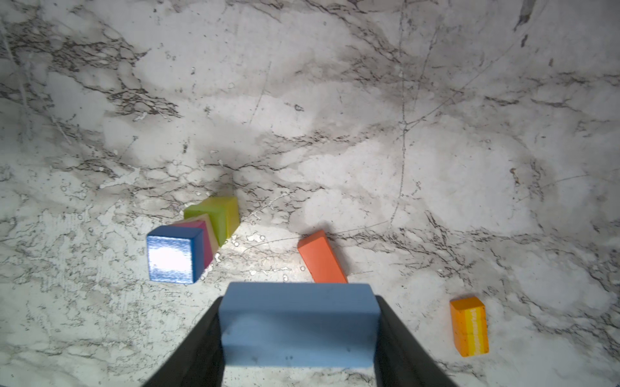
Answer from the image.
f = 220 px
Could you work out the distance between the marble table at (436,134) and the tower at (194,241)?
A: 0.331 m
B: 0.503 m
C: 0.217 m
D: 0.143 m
C
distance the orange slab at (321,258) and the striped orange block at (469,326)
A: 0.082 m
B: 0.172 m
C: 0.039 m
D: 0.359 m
B
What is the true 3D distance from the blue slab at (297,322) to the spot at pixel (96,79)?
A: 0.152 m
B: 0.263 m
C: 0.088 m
B
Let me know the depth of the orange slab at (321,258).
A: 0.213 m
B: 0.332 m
A
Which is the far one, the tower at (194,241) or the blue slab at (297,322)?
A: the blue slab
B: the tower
B
